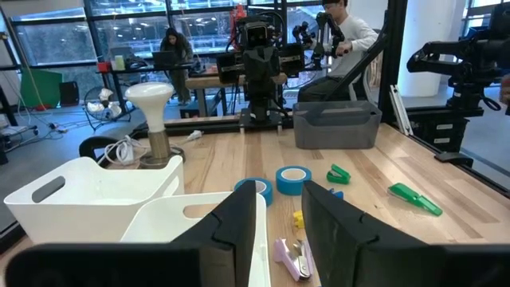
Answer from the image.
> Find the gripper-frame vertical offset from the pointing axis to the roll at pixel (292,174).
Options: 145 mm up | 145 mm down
145 mm down
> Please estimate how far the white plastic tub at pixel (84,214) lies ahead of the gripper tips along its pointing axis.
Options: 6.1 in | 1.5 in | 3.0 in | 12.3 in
6.1 in
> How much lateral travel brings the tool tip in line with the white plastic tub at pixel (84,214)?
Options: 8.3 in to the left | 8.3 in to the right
8.3 in to the left
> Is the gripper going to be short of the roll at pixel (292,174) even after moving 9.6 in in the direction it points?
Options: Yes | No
Yes
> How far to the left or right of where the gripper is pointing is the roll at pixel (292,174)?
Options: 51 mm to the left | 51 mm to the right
51 mm to the right
